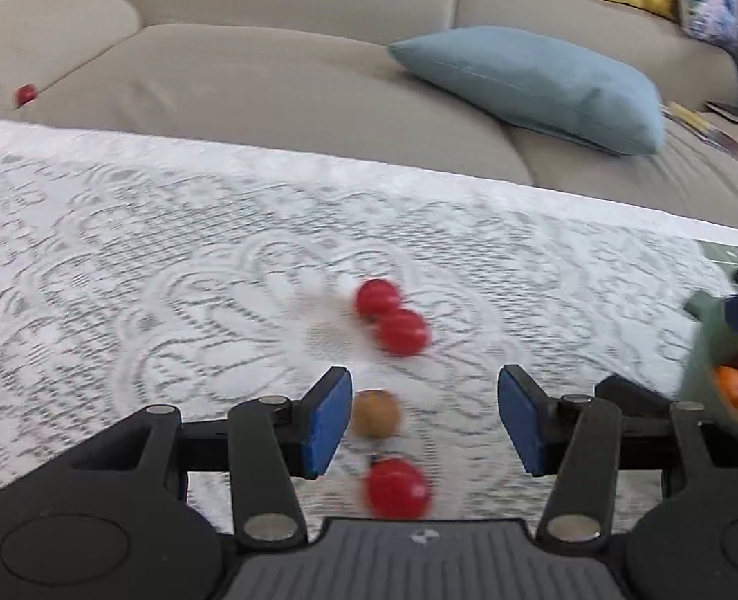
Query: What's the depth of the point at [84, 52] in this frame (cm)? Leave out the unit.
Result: 74.4
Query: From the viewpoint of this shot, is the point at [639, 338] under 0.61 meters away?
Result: yes
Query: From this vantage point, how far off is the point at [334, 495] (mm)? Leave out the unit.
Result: 237
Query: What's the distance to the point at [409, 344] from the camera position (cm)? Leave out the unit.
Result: 31.1
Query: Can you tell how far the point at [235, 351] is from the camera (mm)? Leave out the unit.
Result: 299
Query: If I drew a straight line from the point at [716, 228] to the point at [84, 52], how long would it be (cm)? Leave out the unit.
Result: 107.7
